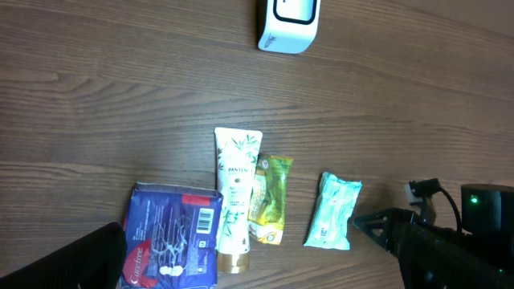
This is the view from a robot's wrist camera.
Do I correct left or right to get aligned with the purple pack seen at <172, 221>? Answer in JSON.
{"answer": "left"}

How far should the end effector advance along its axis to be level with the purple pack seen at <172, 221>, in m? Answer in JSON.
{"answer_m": 0.187}

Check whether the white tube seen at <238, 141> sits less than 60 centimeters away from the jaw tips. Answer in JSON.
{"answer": true}

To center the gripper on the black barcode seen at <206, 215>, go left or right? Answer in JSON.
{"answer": "left"}

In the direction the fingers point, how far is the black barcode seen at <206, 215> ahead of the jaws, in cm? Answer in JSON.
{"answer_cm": 20.2}

